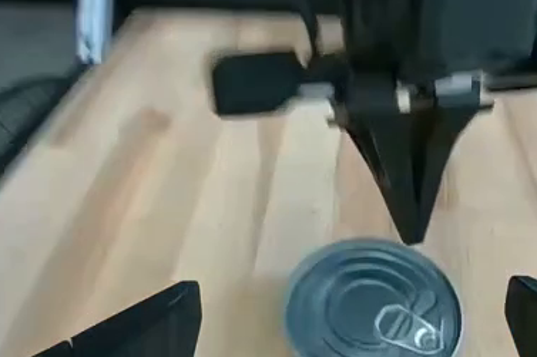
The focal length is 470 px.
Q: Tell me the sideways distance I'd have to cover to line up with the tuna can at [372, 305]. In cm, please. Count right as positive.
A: +1.4
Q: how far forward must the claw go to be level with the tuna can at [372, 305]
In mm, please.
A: 97
